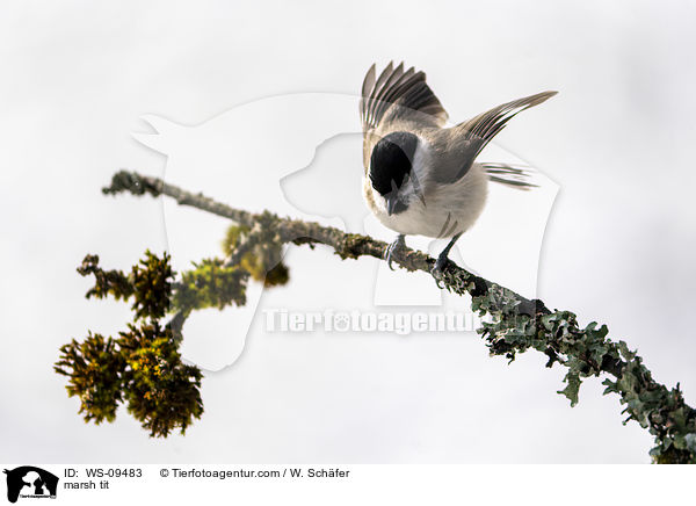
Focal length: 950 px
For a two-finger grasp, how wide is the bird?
7.5cm

